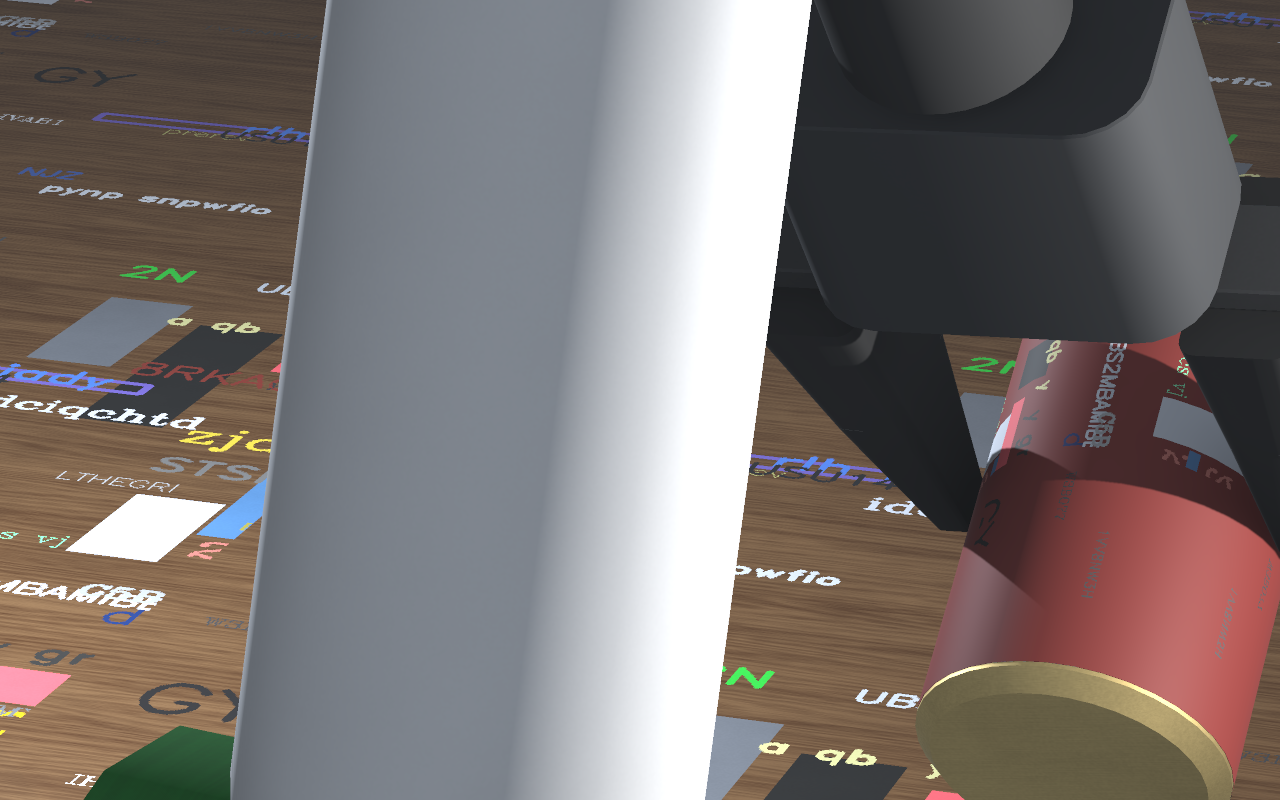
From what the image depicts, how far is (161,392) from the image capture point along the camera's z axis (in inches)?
75.03

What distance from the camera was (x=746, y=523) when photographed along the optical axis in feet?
5.86

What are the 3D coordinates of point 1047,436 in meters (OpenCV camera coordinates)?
(0.084, 0.008, 1.156)

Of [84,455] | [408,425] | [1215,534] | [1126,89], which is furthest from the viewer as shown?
[84,455]

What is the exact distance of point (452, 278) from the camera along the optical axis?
887 mm

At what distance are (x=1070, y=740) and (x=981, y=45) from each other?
0.17 m

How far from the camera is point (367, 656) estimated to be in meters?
0.90

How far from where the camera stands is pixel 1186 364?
1157 mm

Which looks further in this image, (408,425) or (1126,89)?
(1126,89)

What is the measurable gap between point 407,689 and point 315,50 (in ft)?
4.80

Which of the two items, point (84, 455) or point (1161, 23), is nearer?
point (1161, 23)

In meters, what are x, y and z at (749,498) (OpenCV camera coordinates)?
(0.035, 0.032, 1.809)

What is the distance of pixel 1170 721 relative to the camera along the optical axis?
111.9cm

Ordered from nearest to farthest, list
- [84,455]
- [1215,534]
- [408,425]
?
[408,425], [1215,534], [84,455]

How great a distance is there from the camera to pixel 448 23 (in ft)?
2.91

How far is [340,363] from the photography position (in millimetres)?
898

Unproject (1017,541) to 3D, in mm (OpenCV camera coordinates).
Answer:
(77, 29, 1141)

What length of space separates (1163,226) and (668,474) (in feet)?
0.61

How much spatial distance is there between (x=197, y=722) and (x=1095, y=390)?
0.52 metres

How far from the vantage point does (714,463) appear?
35.68 inches

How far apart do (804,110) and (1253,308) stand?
9.9 cm

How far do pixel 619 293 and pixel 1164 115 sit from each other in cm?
18.5
